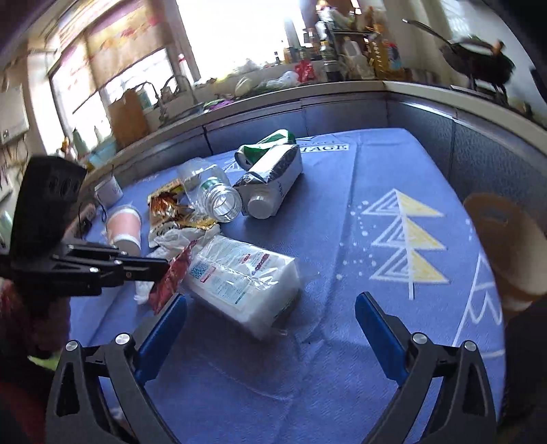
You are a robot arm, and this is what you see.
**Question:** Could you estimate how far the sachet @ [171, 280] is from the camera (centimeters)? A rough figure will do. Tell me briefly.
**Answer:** It's about 15 cm away.

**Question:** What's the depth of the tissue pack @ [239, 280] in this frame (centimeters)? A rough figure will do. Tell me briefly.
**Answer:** It's 15 cm away.

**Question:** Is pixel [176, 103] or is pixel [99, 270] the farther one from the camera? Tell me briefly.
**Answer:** That's pixel [176, 103].

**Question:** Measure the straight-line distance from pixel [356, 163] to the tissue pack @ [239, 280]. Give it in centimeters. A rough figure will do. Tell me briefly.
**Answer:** Somewhere around 26 cm.

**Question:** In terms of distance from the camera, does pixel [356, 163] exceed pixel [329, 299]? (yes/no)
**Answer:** Yes

